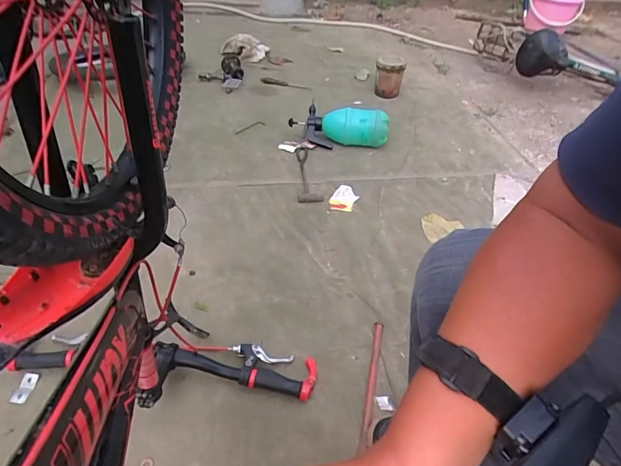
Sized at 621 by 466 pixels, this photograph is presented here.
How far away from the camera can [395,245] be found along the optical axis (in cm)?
103.2

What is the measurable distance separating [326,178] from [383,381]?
67.4 cm

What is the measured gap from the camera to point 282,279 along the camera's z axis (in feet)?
3.080

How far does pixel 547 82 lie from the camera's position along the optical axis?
1.670 m

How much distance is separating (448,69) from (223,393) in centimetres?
163.6

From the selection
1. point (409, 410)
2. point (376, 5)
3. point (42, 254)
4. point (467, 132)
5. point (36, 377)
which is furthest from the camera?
point (376, 5)

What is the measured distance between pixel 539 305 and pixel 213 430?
1.958 feet

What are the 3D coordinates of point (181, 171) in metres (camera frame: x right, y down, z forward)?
(-0.410, -0.196, 1.246)

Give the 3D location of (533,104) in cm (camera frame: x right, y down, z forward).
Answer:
(87.7, -50.2, 154.3)

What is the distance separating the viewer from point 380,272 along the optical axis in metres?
0.957

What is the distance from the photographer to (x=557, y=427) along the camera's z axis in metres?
0.229

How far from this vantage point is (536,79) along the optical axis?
66.69 inches

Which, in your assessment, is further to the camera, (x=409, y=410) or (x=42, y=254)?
(x=42, y=254)

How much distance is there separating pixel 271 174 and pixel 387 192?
366mm

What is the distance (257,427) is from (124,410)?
0.307 meters

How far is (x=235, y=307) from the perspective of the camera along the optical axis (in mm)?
867

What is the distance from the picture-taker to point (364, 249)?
3.340 feet

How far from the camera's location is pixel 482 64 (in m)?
1.753

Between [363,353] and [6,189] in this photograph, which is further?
[363,353]

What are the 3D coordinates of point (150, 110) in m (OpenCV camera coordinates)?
(-0.157, -0.120, 0.386)

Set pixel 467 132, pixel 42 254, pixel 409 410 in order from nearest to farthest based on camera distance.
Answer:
pixel 409 410 < pixel 42 254 < pixel 467 132

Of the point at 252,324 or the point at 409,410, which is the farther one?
the point at 252,324

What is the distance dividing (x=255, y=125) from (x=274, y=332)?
2.950 feet
